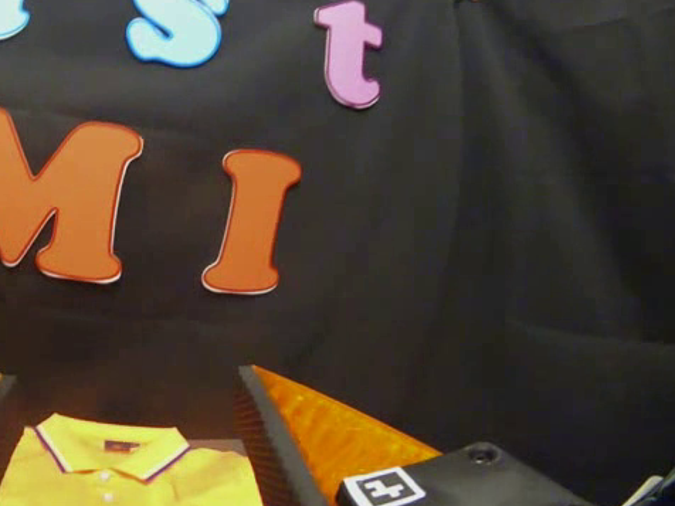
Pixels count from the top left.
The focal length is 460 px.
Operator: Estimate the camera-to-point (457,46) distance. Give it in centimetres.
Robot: 139.6 cm
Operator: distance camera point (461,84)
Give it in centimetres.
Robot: 138.4 cm
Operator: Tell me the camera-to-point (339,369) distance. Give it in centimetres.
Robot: 114.2 cm
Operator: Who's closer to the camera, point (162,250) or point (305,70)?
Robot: point (162,250)
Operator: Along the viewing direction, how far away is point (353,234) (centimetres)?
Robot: 113.1 cm
